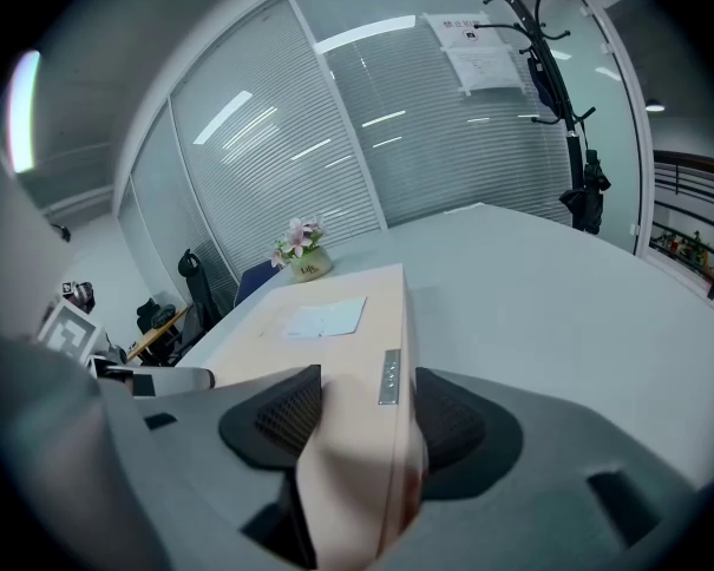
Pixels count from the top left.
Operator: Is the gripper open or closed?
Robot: Partly open, around an object
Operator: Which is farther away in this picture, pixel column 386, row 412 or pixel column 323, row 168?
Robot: Between pixel column 386, row 412 and pixel column 323, row 168, the more distant from the lens is pixel column 323, row 168.
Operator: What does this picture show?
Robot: A gripper with dark textured fingers is at a pale table in an office with glass partitions, with a flat peach-coloured object between its fingers and a small pot of pink flowers further back.
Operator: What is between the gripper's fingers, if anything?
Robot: A flat peach-coloured object
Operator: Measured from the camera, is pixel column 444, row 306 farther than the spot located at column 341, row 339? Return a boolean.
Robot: True
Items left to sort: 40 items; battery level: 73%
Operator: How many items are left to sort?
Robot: There are 40 items left to sort.
